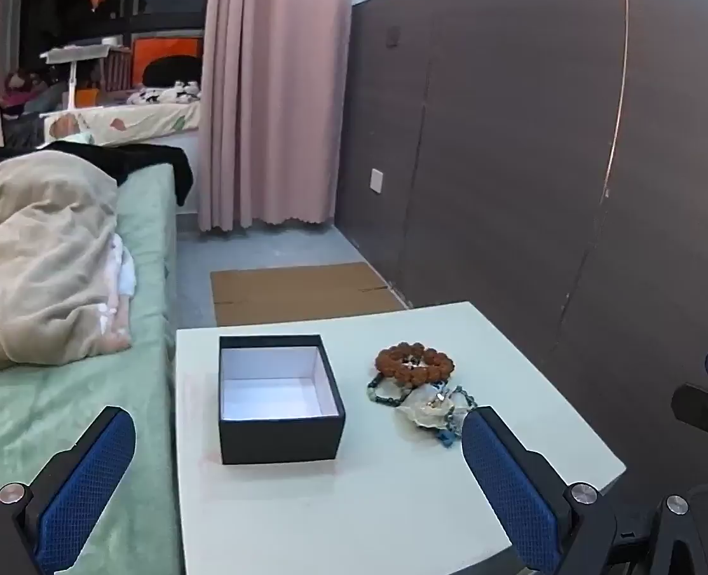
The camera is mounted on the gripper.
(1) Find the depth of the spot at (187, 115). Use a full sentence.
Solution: The z-distance from the camera to the spot at (187, 115) is 1546 millimeters.
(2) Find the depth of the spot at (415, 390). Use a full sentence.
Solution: The z-distance from the camera to the spot at (415, 390) is 403 millimeters.
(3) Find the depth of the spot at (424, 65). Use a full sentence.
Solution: The z-distance from the camera to the spot at (424, 65) is 1171 millimeters.
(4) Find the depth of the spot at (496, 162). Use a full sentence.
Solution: The z-distance from the camera to the spot at (496, 162) is 963 millimeters.
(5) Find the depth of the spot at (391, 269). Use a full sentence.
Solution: The z-distance from the camera to the spot at (391, 269) is 1557 millimeters.
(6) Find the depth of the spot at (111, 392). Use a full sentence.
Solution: The z-distance from the camera to the spot at (111, 392) is 344 millimeters.
